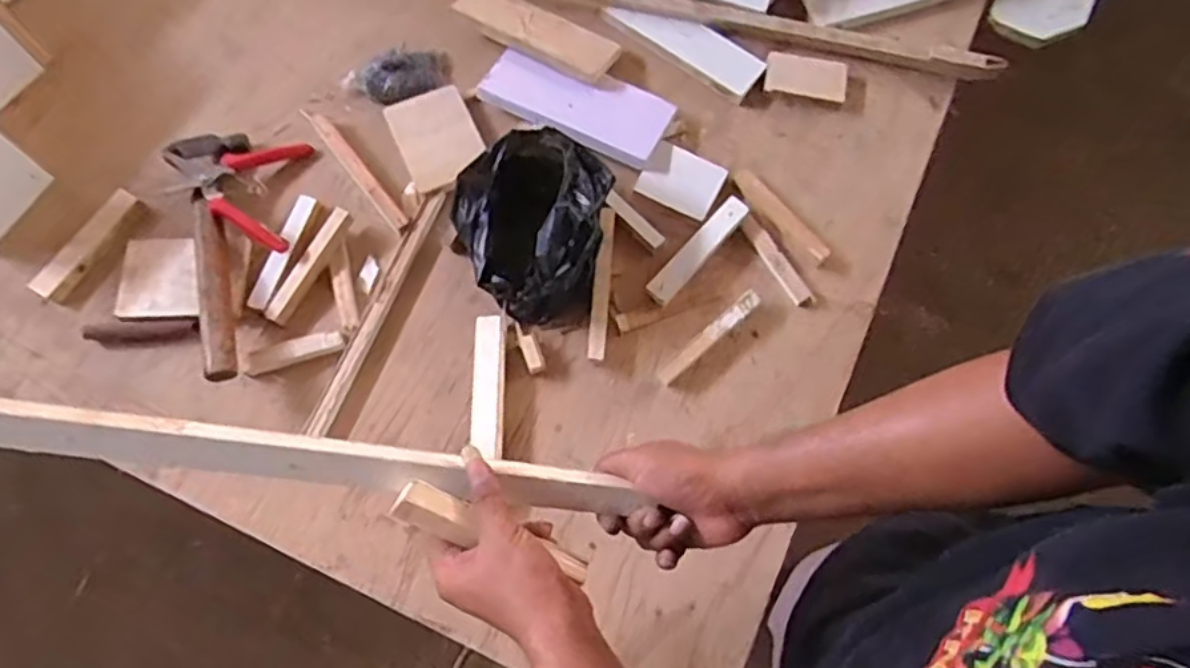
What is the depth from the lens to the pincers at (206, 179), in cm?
85.4
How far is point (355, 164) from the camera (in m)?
0.87
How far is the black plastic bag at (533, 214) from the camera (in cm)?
82.0
